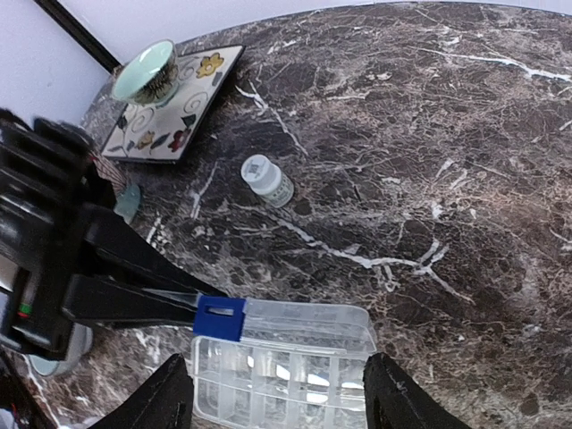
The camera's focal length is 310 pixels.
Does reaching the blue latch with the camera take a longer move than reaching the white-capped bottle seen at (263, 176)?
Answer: no
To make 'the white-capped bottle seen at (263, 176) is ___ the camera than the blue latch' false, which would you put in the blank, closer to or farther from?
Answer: closer to
